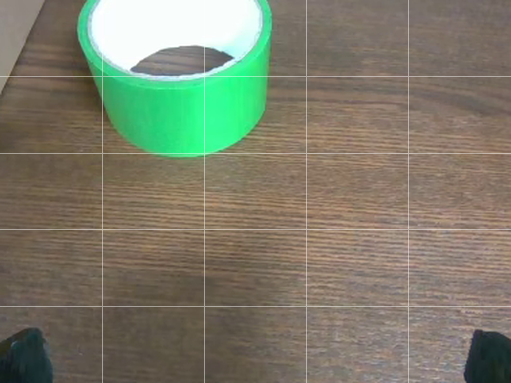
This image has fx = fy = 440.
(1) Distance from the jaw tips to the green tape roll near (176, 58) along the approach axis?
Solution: 19.7 cm
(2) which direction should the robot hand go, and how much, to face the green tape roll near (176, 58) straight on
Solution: Left: 5.2 cm / up: 3.4 cm
